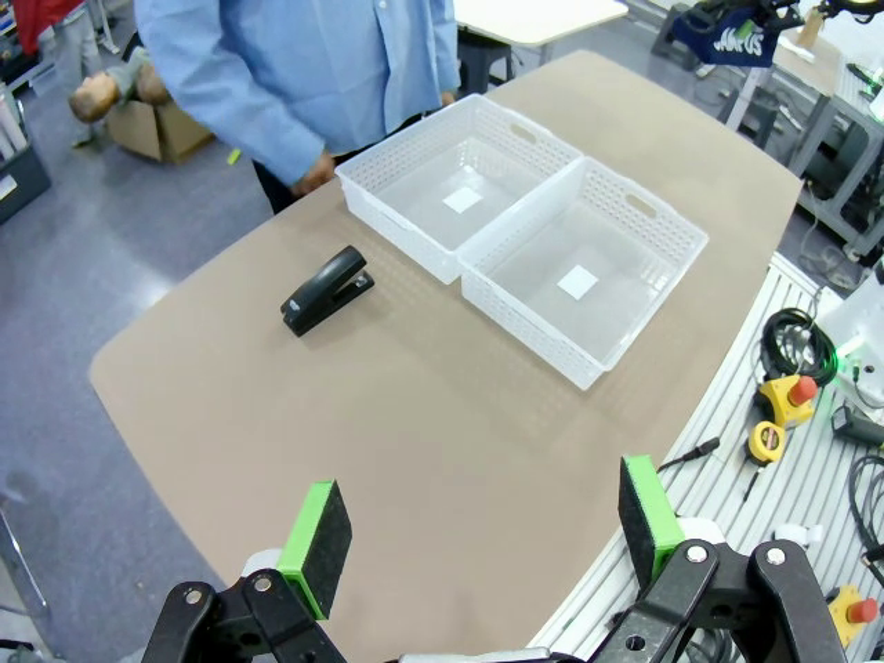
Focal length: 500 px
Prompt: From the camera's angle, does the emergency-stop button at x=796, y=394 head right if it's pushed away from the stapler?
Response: Yes.

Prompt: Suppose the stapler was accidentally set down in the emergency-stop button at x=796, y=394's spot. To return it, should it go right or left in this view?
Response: Left.

